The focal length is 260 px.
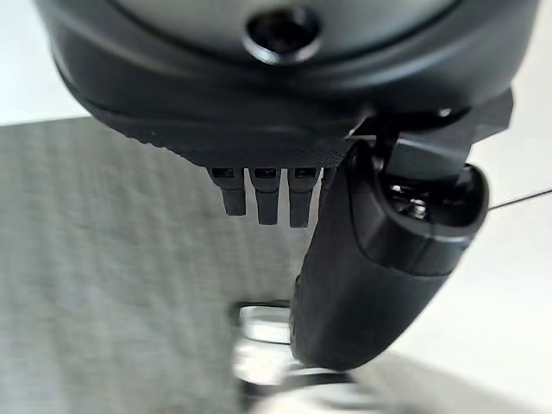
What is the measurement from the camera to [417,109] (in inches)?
2.15

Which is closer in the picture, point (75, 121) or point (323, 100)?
point (323, 100)

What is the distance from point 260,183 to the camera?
136 millimetres

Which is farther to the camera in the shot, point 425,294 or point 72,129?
point 72,129

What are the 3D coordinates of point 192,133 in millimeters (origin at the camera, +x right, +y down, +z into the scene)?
(-24, -21, 65)

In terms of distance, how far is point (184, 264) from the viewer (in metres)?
0.602

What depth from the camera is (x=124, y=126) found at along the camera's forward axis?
62mm

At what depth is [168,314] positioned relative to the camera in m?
0.581

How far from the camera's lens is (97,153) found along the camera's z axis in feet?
1.932

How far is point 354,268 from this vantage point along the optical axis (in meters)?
0.066

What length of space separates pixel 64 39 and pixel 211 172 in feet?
0.244

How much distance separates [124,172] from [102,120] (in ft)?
2.082

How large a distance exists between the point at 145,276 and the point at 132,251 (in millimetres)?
62

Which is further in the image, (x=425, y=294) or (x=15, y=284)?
(x=15, y=284)

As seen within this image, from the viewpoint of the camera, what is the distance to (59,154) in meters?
0.569

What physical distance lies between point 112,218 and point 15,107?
0.277m

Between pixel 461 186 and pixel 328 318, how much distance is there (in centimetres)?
5.2

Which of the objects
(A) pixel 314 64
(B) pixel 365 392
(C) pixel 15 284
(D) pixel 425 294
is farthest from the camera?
(C) pixel 15 284

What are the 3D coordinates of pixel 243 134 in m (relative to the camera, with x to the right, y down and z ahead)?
(-0.011, -0.021, 0.065)

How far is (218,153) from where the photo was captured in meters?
0.083

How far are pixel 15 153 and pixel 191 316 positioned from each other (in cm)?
50.8

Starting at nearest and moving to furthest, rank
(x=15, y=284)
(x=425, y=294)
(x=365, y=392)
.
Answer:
(x=425, y=294) → (x=365, y=392) → (x=15, y=284)

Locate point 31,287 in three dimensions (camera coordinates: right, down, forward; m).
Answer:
(-0.528, 0.145, 0.533)
